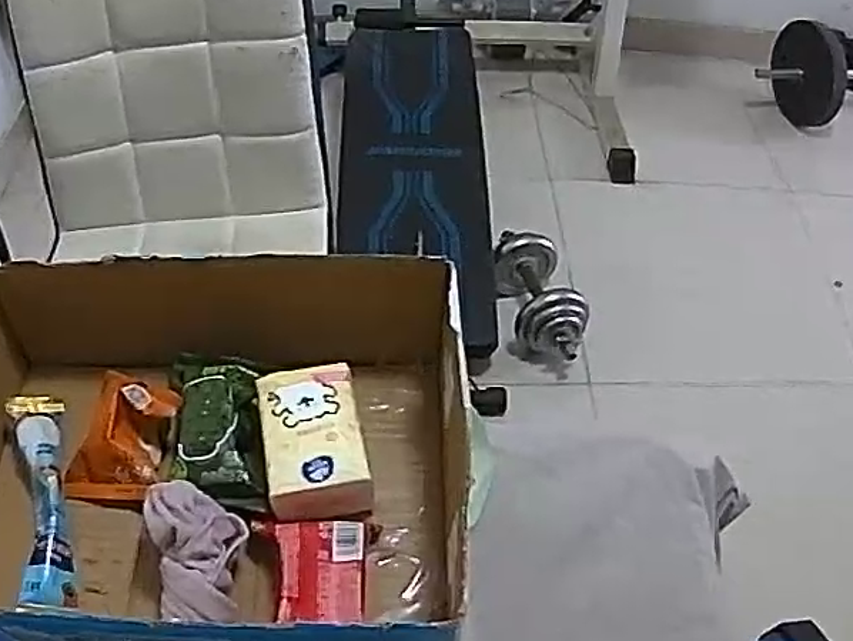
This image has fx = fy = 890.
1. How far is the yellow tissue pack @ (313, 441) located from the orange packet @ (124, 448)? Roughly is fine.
About 13 cm.
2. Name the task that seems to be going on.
packing or unpacking household items
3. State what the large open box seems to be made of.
cardboard
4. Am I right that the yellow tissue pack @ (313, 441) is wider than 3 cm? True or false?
True.
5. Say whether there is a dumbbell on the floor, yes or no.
yes
